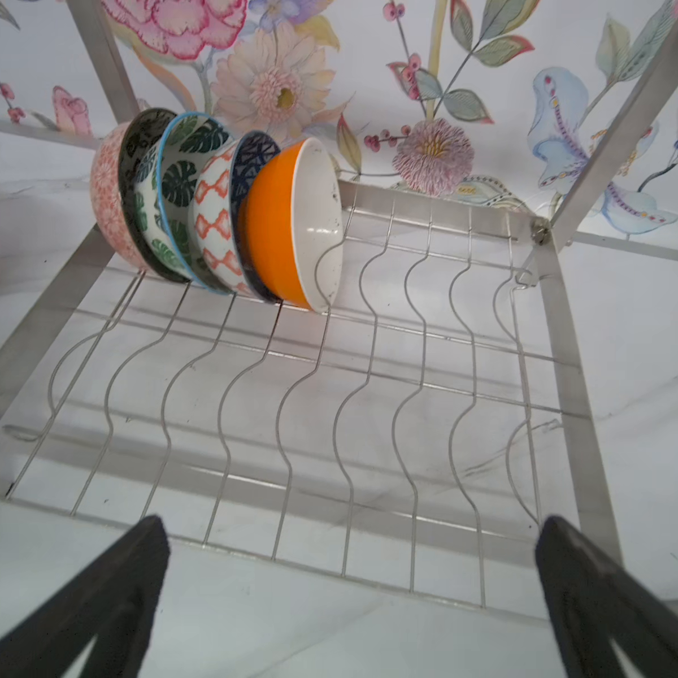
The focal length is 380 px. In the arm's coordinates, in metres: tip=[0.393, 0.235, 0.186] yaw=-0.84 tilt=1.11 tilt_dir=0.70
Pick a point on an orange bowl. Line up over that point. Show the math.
Orange bowl: pixel (292, 227)
Going straight down, the gripper lands at: (326, 587)
Error right in the picture ≈ -0.027 m
Error up in the picture ≈ 0.163 m
Picture right, in the arm's axes = (cos(yaw), sin(yaw)) = (cos(-0.84), sin(-0.84)) = (0.667, -0.745)
Picture up, in the arm's axes = (-sin(yaw), cos(yaw)) = (0.745, 0.667)
Move = error right × picture right + error up × picture up = -0.027 × (0.667, -0.745) + 0.163 × (0.745, 0.667) = (0.103, 0.129) m
New position = tip + move = (0.393, 0.235) + (0.103, 0.129) = (0.496, 0.364) m
Length of the move = √(0.103² + 0.129²) = 0.165 m
Already lined up (within 0.02 m)? 0.165 ≥ 0.02, so no
